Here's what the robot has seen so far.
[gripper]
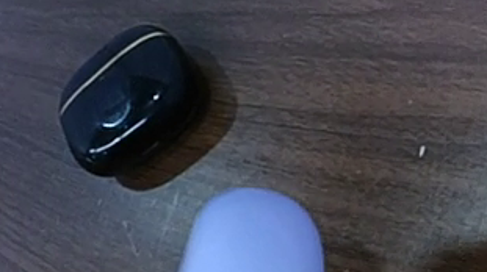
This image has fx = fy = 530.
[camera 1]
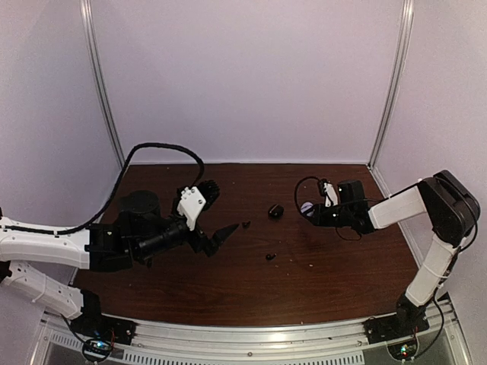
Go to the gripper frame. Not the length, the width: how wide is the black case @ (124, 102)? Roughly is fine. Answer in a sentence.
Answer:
Side to side, the width of the black case @ (124, 102) is about 5 centimeters.
